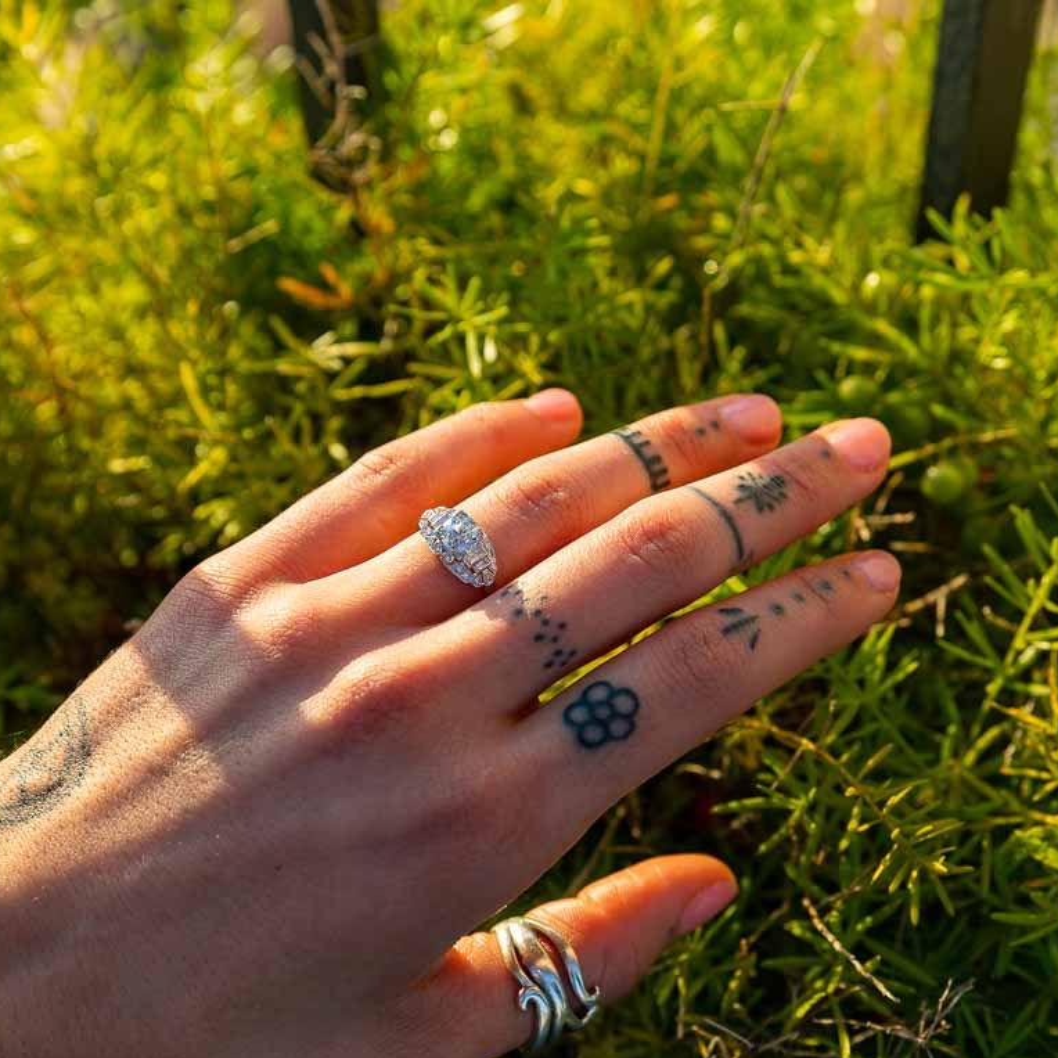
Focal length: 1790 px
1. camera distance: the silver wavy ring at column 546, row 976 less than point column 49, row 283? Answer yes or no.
Yes.
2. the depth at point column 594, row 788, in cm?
Approximately 31.3cm.
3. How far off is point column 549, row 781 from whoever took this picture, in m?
I'd estimate 0.312m.
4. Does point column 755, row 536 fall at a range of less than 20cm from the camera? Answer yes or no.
No.
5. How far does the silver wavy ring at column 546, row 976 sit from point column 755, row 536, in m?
Best guess: 0.090m.
